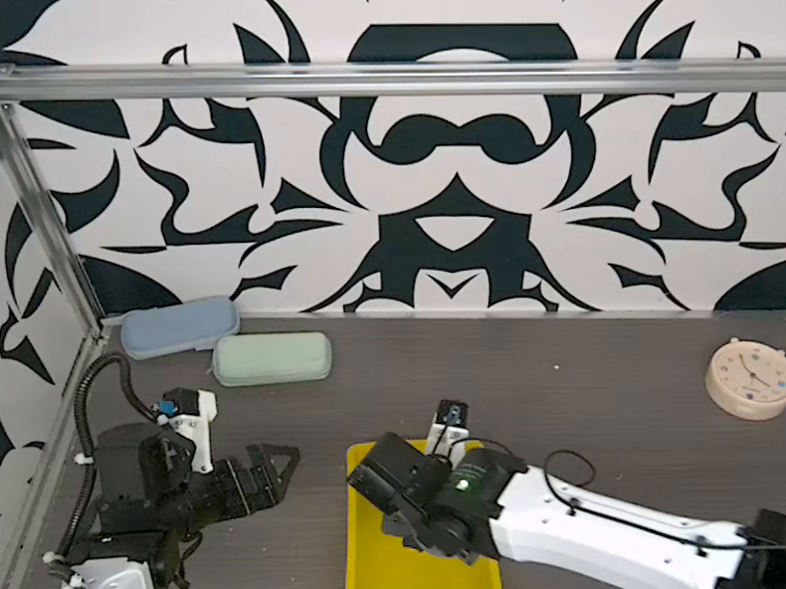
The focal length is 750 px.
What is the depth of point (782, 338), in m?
1.231
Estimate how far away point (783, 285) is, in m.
1.227
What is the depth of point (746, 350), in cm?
115.3
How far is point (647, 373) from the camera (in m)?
1.158
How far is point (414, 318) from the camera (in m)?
1.271
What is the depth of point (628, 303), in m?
1.267
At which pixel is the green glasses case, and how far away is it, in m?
(239, 362), 1.145 m
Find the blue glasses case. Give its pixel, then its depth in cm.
(196, 324), 118.3 cm
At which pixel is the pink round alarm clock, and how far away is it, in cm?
(750, 380), 112.2 cm
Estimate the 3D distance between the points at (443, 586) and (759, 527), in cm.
49.4
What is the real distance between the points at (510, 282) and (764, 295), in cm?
41.5
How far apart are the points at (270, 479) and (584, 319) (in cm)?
68.3
